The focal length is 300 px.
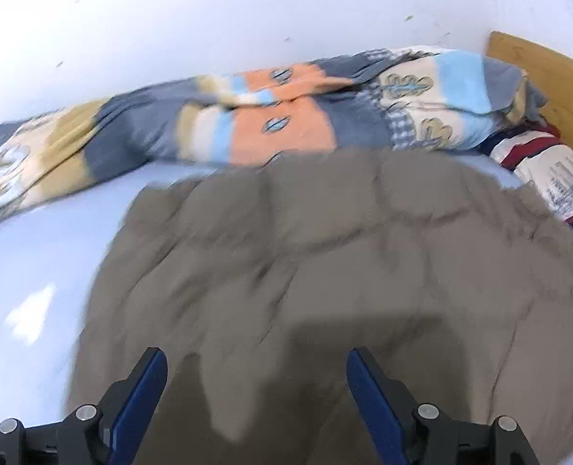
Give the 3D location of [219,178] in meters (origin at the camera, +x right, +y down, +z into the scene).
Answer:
(-0.056, -0.046, 0.244)

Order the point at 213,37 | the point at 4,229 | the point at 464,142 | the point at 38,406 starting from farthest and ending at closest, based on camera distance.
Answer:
the point at 213,37, the point at 464,142, the point at 4,229, the point at 38,406

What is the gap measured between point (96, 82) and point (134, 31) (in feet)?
0.69

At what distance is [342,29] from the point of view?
809 millimetres

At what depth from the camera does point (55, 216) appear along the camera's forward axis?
40.3cm

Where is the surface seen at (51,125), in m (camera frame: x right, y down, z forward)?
(-0.526, -0.273, 0.494)

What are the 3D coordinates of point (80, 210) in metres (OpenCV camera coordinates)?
(-0.343, -0.048, 0.412)

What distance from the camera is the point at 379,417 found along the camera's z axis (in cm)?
7.2

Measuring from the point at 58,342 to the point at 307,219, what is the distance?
0.27 metres

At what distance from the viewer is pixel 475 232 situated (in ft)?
0.61

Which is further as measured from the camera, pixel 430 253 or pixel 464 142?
pixel 464 142

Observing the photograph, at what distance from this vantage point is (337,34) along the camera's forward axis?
2.682 feet

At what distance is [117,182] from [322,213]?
17.37 inches

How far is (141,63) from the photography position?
29.40 inches

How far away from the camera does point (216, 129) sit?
18.37 inches

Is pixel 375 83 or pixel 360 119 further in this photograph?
pixel 375 83

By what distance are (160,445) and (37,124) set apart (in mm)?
793

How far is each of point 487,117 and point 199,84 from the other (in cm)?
64.2

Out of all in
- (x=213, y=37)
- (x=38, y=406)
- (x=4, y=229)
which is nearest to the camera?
(x=38, y=406)

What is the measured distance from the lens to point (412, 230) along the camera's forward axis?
183 mm

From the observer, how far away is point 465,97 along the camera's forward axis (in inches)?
20.57

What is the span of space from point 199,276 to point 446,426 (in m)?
0.16

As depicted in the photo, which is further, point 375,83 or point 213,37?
point 213,37
